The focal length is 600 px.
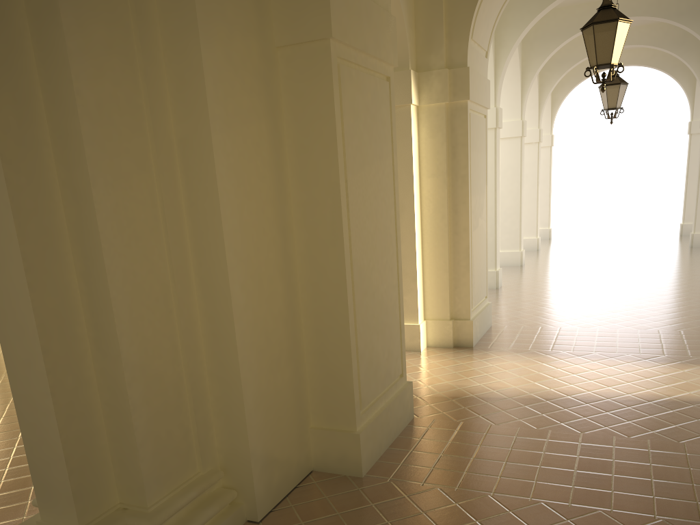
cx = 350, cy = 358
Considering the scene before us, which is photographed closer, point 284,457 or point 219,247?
point 219,247

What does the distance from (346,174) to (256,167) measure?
2.55ft

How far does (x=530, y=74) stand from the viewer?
632 inches

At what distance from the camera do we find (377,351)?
5.66m

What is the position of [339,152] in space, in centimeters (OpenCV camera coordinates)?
(-8, -161, 469)

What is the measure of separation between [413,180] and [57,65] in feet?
19.4

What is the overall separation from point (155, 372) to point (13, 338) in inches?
34.3

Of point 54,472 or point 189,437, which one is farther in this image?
point 189,437

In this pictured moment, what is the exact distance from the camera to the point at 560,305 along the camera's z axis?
11863mm

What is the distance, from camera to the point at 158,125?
392 centimetres

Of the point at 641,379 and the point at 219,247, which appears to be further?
the point at 641,379

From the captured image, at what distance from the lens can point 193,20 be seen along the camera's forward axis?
377 cm

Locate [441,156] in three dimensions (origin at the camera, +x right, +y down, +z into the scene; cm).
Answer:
(132, -290, 864)

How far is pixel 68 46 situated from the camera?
3304mm

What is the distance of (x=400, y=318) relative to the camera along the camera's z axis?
20.5 feet

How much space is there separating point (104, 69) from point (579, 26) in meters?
15.4

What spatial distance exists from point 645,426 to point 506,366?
2445 millimetres

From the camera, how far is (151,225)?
396 centimetres

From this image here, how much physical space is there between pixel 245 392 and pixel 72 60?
2.35 m

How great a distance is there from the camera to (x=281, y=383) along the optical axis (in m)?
4.94

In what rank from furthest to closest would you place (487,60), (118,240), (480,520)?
(487,60), (480,520), (118,240)

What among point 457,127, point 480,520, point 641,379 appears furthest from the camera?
point 457,127

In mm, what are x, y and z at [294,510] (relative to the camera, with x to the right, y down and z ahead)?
(-454, 1245, 4874)
